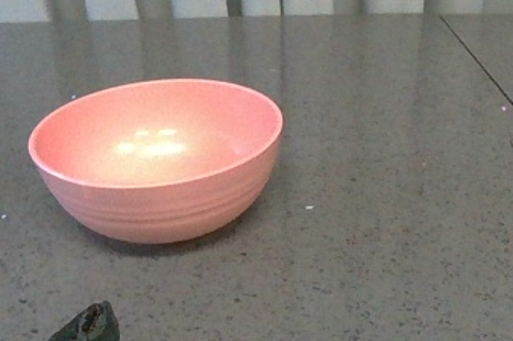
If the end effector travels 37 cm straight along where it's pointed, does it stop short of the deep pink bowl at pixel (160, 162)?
No.
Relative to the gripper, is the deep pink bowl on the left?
Yes.
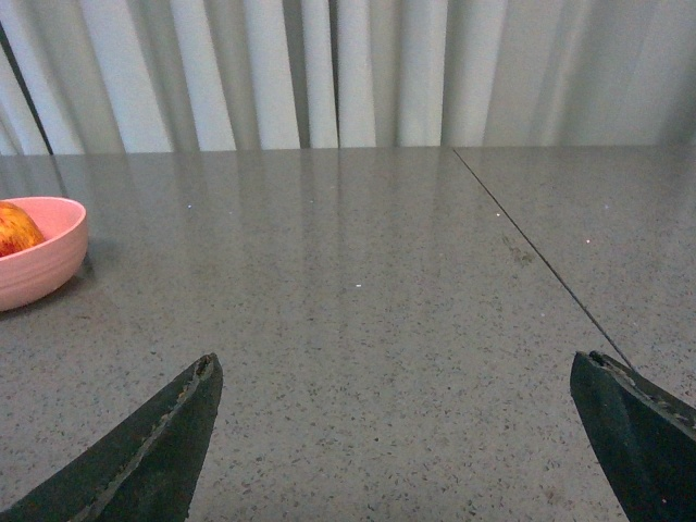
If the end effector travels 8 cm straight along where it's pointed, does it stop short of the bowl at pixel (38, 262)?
Yes.
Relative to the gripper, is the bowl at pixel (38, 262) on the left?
Yes.
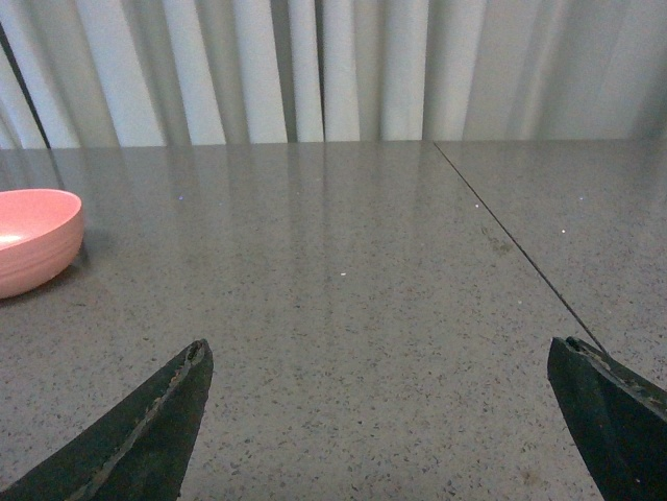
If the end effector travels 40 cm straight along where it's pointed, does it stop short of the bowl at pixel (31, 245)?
No.
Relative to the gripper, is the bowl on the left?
Yes.
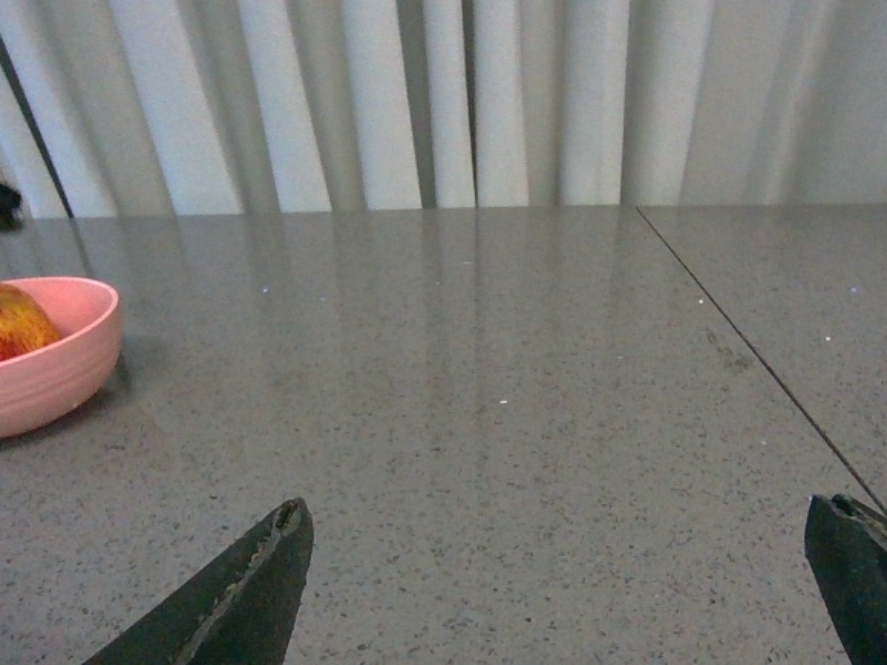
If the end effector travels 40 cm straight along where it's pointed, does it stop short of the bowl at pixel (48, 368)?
No.
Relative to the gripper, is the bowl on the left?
Yes.
